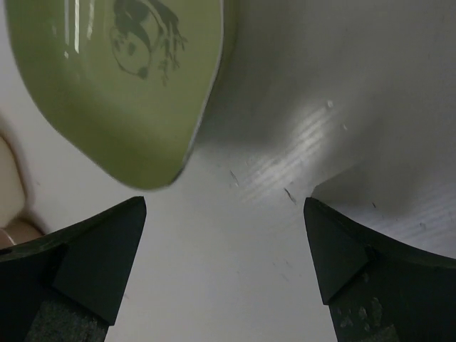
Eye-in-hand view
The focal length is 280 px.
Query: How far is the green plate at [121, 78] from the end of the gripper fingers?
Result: 10.8 cm.
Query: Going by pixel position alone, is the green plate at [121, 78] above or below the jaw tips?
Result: Above.
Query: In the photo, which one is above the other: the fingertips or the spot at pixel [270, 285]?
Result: The fingertips.
